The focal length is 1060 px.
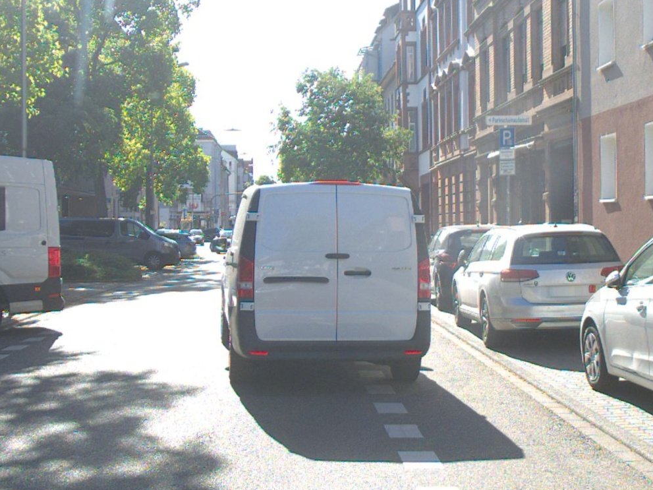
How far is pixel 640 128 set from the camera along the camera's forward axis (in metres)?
21.1

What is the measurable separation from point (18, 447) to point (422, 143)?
159ft

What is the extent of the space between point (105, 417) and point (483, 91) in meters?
30.8

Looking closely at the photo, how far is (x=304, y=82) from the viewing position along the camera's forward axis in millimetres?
46138

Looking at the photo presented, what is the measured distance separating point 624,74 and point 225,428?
53.3ft

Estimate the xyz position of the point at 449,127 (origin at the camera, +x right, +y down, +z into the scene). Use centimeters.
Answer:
(530, -479, 4557)

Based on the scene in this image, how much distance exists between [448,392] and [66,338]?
7165mm

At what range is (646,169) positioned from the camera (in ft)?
68.1

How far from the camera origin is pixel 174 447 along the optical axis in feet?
24.2

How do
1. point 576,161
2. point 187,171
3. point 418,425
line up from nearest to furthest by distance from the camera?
point 418,425 < point 576,161 < point 187,171

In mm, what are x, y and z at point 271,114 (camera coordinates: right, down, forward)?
(-2413, -5460, 46625)

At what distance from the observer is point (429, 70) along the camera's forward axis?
5116cm

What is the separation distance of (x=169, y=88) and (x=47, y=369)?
1392 inches

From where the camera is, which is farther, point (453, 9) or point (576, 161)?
point (453, 9)

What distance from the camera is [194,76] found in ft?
164

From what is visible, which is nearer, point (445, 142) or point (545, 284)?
point (545, 284)

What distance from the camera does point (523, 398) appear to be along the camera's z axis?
960 centimetres

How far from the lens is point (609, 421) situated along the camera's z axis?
840 centimetres

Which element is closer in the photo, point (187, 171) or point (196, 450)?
point (196, 450)

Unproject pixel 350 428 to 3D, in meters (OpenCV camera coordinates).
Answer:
(0.19, 1.33, 8.13)

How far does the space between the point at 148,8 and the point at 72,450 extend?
4095 centimetres

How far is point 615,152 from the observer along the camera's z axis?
23510 mm

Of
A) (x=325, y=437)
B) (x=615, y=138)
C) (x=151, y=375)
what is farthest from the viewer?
(x=615, y=138)
